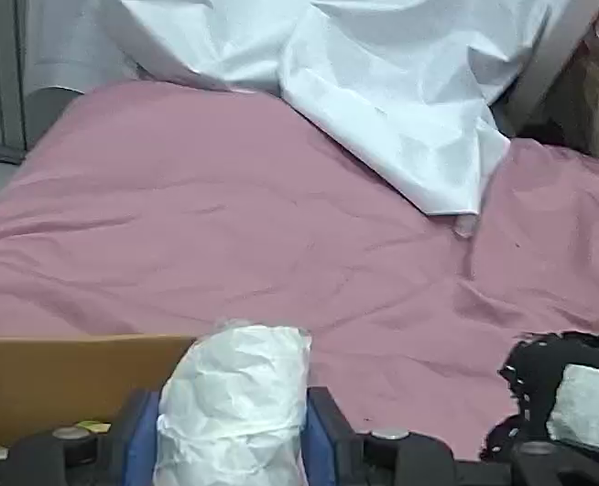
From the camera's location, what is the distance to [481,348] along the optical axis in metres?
0.449

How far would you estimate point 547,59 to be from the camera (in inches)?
31.01

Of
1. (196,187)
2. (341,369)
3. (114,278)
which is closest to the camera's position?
(341,369)

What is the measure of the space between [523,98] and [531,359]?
2.464 feet

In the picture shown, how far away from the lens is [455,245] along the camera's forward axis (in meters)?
0.543

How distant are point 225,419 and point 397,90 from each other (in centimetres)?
67.3

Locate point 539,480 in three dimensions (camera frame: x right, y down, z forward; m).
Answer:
(0.033, 0.032, 0.086)

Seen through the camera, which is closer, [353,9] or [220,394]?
[220,394]

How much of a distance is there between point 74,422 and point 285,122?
15.97 inches

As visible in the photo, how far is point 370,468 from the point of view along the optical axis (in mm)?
106

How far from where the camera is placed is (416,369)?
0.427 meters

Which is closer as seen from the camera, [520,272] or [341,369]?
[341,369]

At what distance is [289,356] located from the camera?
145mm

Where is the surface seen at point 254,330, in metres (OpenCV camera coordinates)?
(-0.010, 0.019, 0.147)

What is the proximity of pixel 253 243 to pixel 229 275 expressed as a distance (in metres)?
0.042

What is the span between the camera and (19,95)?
4.357 feet

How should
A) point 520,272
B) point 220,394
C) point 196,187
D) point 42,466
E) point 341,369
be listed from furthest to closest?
point 196,187 > point 520,272 > point 341,369 > point 220,394 > point 42,466

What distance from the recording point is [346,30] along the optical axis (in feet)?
2.520

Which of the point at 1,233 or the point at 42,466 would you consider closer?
the point at 42,466

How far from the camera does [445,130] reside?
2.227 feet

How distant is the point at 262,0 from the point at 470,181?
0.362m

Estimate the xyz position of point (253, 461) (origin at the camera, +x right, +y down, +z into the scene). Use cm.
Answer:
(-0.9, 4.4, 13.1)

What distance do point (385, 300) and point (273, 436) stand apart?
35.4cm
